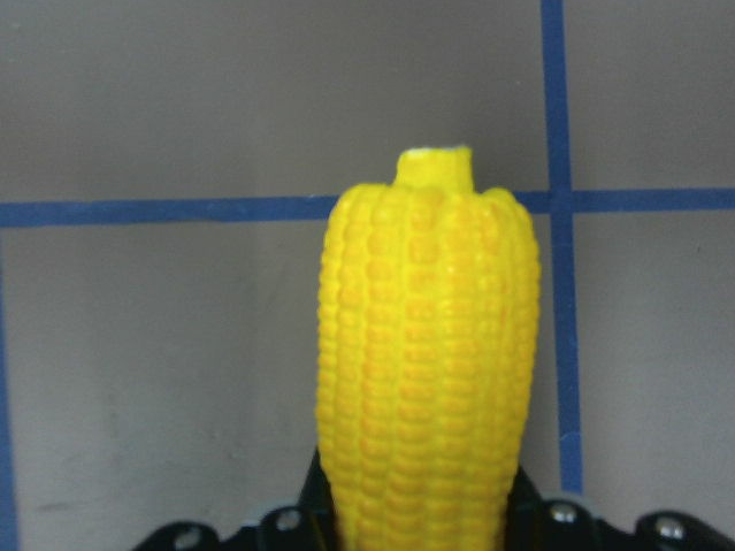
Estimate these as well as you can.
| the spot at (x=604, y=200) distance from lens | 229 millimeters |
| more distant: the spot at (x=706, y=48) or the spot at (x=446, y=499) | the spot at (x=706, y=48) |
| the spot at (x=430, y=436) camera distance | 112 millimeters |
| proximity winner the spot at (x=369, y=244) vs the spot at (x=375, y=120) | the spot at (x=369, y=244) |
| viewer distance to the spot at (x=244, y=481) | 220 millimeters |
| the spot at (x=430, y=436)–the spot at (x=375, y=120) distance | 146 millimeters |
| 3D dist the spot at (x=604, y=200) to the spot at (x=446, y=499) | 164 millimeters |
